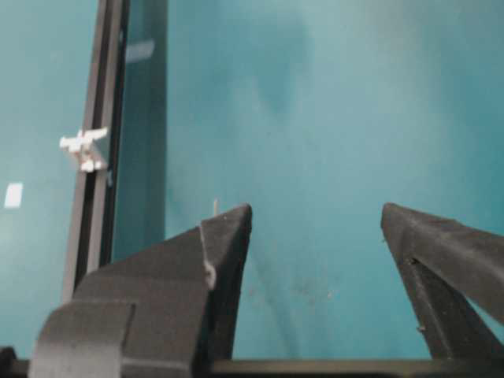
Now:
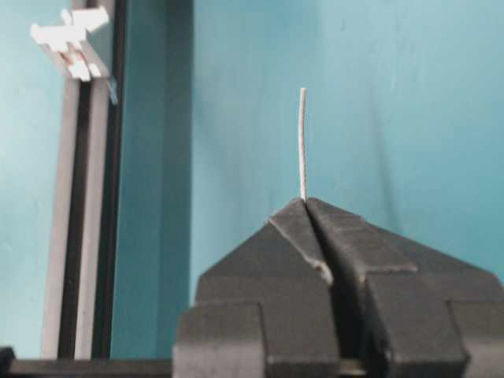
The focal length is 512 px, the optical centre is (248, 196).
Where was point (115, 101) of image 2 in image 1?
[110, 184]
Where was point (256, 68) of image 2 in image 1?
[210, 164]
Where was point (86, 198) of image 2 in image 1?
[89, 247]
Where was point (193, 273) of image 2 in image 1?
hidden
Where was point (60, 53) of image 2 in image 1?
[75, 153]
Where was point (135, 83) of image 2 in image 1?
[125, 178]
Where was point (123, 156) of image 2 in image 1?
[115, 227]
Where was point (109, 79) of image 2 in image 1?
[107, 170]
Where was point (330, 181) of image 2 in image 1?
[262, 236]
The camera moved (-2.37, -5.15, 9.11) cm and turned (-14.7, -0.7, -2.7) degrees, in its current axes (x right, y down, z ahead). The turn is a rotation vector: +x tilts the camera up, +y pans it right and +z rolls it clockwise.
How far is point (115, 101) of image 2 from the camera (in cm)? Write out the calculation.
Match in image 1: (110, 184)
Lens distortion: small
With the camera's turn undone = (110, 184) rotated by (14.7, 0.7, 2.7) degrees = (115, 42)
Disparity in y = 42 - 101 = -59 px
Pixels from centre = 42 - 196 = -154 px
Depth = (focal length * move down - pixels from centre * move ahead) / disparity = (512 * (-5.15) - (-154) * 9.11) / (-59) = (-2636.8 - (-1402.94)) / (-59) = -1233.86 / (-59) = 20.9 cm
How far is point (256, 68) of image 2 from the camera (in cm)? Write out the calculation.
Match in image 1: (210, 164)
Lens distortion: small
With the camera's turn undone = (210, 164) rotated by (14.7, 0.7, 2.7) degrees = (219, 25)
Disparity in y = 25 - 68 = -43 px
Pixels from centre = 25 - 196 = -171 px
Depth = (focal length * move down - pixels from centre * move ahead) / disparity = (512 * (-5.15) - (-171) * 9.11) / (-43) = (-2636.8 - (-1557.81)) / (-43) = -1078.99 / (-43) = 25.1 cm
